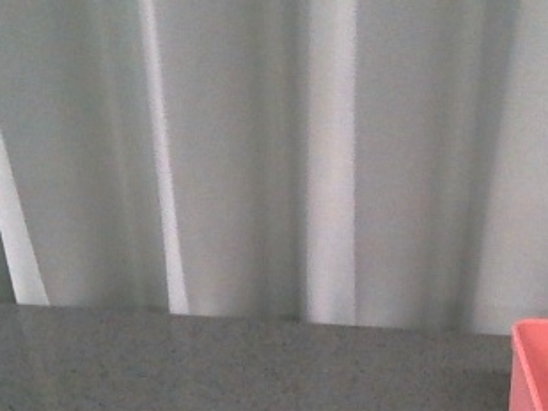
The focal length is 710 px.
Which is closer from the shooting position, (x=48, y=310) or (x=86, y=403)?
(x=86, y=403)

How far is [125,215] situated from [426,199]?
292mm

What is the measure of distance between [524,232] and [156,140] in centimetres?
32.9

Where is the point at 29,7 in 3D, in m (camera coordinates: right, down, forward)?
(-0.197, -0.159, 0.613)

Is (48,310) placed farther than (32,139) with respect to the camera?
Yes

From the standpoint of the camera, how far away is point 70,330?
2.242 feet

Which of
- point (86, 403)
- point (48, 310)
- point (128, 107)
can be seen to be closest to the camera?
point (86, 403)

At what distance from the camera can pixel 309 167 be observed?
2.072 feet

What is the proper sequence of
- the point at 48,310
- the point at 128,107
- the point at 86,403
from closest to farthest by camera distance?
the point at 86,403 < the point at 128,107 < the point at 48,310

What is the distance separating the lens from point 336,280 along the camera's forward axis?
65.6 centimetres

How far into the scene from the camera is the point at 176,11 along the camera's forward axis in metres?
0.582

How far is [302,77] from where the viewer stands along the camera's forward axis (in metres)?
0.604

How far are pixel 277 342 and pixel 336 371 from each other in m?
0.071

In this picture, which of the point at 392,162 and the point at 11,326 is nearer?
the point at 392,162

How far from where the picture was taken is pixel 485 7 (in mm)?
558

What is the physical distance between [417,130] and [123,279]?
0.339 meters

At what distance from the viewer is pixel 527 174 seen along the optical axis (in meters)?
0.587

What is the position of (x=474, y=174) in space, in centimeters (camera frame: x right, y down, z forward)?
(17.7, -2.7, 61.9)

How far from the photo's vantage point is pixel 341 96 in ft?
1.898

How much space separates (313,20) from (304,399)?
30.3 cm

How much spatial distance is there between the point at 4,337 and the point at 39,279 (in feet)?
0.219

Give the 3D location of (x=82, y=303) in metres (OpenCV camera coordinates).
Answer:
(-0.195, 0.102, 0.733)

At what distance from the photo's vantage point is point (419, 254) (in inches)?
25.65
